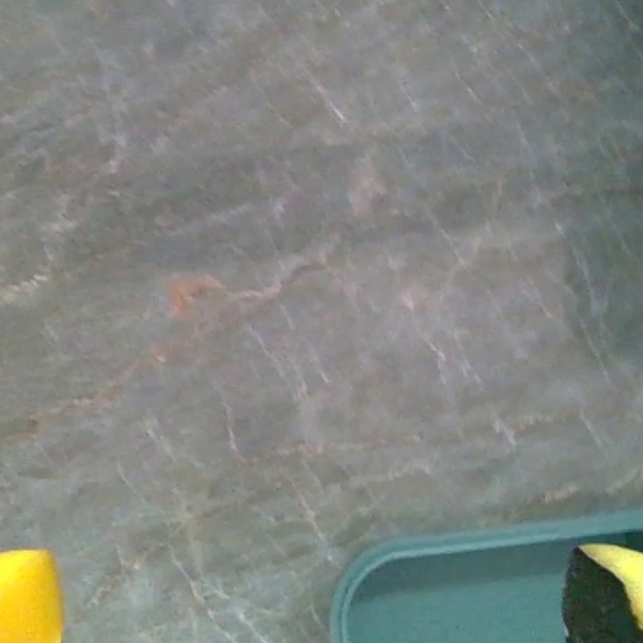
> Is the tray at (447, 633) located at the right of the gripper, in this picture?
yes
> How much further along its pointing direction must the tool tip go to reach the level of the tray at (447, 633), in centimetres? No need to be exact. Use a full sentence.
The axial distance from the jaws to the tray at (447, 633) is 10 cm.
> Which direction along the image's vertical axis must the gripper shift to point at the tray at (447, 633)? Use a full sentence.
In the wrist camera image, pointing straight at the tray at (447, 633) requires the gripper to move down.
